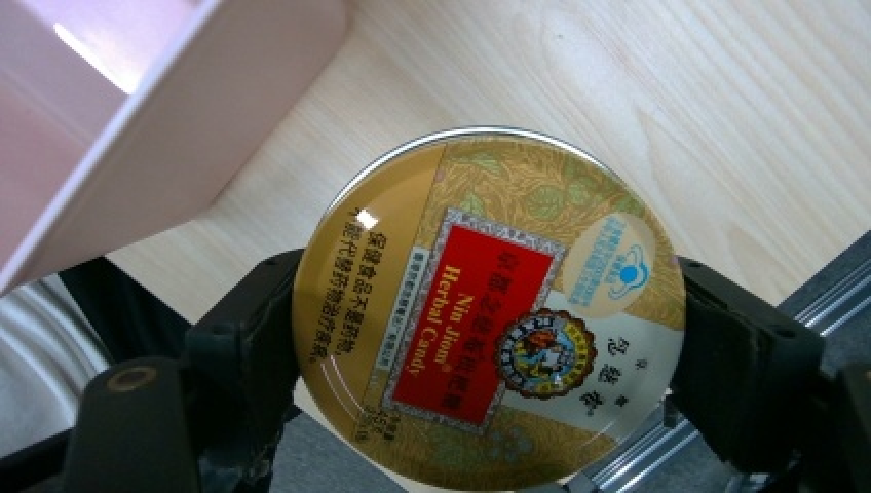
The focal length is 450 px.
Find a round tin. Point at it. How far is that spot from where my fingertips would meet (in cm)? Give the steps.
Where the fingertips would meet: at (470, 272), depth ≈ 11.2 cm
Round tin: at (487, 321), depth ≈ 7.0 cm
Forward = object depth − fingertip depth = 7.0 − 11.2 = -4.2 cm
Right of the fingertips ≈ -0.1 cm
Down from the fingertips ≈ 0.5 cm
Total distance = √(forward² + right² + down²) = √((-4.2)² + (-0.1)² + 0.5²) = 4.2 cm
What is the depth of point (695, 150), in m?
0.237
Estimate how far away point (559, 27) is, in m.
0.222
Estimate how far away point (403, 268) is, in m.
0.068
